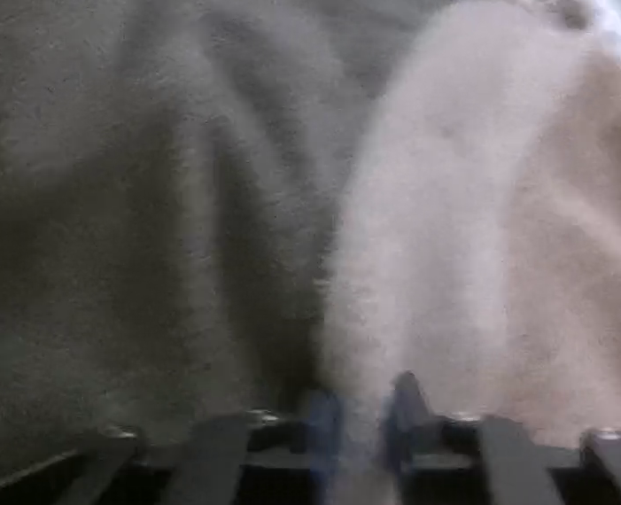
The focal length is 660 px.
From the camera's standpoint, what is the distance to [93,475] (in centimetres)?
7.9

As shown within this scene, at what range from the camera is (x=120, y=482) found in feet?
0.27

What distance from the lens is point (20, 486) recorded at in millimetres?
77

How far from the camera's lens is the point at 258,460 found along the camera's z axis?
0.301 ft

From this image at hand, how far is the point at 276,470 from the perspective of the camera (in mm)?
91

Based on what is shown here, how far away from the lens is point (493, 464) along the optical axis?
0.275 ft

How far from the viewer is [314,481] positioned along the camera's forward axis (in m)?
0.09
